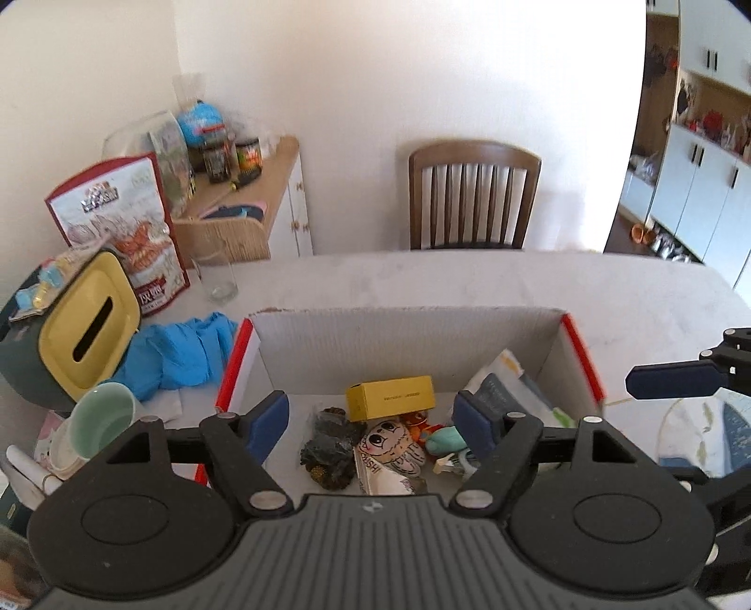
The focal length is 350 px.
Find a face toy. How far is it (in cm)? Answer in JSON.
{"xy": [392, 444], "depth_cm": 27.5}
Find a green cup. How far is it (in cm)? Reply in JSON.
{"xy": [101, 418], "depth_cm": 26.6}
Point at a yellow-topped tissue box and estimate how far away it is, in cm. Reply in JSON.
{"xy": [89, 329], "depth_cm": 30.7}
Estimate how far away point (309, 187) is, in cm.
110.5
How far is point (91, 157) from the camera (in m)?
0.469
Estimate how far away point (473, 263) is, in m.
0.523
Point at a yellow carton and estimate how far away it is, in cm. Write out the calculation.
Pixel: (390, 398)
Endpoints: (346, 405), (433, 389)
Size in pixels = √((433 − 346)² + (405 − 389)²) = 88 px
Physical size ≈ 7.7 cm
Depth = focal length × physical size / size in pixels = 350 × 7.7 / 88 = 30.6 cm
